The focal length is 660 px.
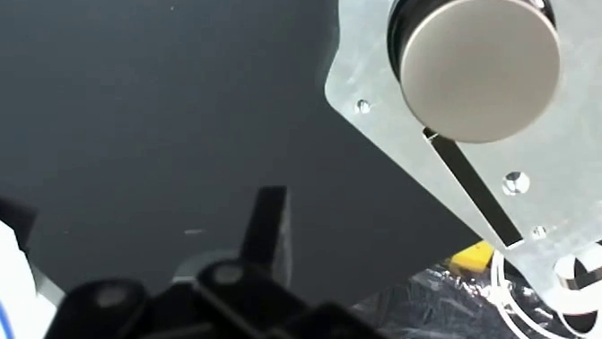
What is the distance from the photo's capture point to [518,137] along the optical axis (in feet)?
1.166

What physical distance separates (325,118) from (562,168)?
0.451 ft

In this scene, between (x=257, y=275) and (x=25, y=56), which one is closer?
(x=257, y=275)

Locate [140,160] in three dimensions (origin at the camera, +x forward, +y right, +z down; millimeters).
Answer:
(415, -99, -6)

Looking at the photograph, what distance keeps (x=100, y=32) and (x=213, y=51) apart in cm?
6.4

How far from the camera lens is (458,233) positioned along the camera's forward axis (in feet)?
1.352

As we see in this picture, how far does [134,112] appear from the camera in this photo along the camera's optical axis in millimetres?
398

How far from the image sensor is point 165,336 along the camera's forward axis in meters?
0.111

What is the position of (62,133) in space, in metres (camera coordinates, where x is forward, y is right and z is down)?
(0.413, -0.145, -0.023)

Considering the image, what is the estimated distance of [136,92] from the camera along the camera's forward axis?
39.1 cm

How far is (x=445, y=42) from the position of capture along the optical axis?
21.0 centimetres

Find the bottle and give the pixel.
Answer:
(479, 68)

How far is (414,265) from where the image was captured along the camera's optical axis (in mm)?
429

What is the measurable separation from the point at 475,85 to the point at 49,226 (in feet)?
1.090

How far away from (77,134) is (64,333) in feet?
1.080

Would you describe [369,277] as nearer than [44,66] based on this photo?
No

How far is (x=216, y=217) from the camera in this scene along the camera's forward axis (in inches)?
16.96

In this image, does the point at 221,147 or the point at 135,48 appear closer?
the point at 135,48
